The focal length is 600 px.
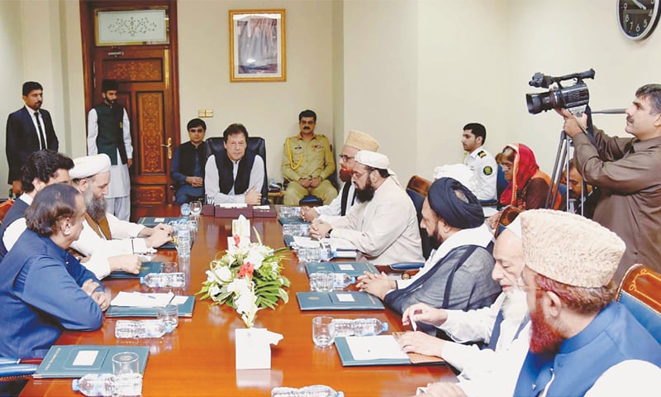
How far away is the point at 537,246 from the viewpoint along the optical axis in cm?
128

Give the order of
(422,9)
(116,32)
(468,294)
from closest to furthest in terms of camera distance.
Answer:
1. (468,294)
2. (422,9)
3. (116,32)

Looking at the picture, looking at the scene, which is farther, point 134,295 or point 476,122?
point 476,122

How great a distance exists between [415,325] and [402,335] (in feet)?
0.53

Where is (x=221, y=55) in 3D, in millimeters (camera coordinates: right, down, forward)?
(-1377, -1816, 7660)

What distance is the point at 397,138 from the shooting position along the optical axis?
624cm

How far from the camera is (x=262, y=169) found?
555cm

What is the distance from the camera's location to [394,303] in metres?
2.29

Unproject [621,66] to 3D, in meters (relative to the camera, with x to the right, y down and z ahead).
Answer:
(1.97, -0.89, 4.10)

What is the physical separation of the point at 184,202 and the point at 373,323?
464 centimetres

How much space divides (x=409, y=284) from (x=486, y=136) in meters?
4.04

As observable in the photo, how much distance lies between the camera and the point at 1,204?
3.23 meters

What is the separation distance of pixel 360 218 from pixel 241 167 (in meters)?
1.84

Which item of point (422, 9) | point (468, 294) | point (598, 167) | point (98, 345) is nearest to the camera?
point (98, 345)

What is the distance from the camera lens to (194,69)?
301 inches

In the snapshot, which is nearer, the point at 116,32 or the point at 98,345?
the point at 98,345

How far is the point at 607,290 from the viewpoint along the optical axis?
48.1 inches

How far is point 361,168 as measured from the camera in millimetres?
3699

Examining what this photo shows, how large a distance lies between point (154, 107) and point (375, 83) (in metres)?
3.00

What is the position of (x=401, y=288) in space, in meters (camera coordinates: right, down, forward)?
(0.29, 0.37, 2.48)

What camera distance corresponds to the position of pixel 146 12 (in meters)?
7.55

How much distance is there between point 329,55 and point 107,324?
6.10m
